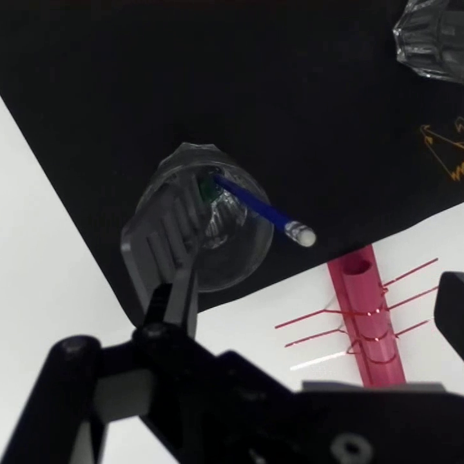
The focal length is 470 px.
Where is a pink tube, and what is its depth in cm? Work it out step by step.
Pixel: (370, 322)
Opposite edges: (345, 326), (390, 313)
Size in the image = sqrt((390 - 345)^2 + (326 - 313)^2) = 47 px
Physical size: about 4.4 cm
Depth = focal length * physical size / size in the image = 470 * 4.4 / 47 = 44.0 cm
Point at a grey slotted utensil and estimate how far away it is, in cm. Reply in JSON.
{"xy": [158, 239], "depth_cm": 24.0}
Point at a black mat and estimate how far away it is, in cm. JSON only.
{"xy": [80, 96], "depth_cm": 35.3}
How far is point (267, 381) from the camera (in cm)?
9.1
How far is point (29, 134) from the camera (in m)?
0.359
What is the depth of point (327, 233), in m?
0.417
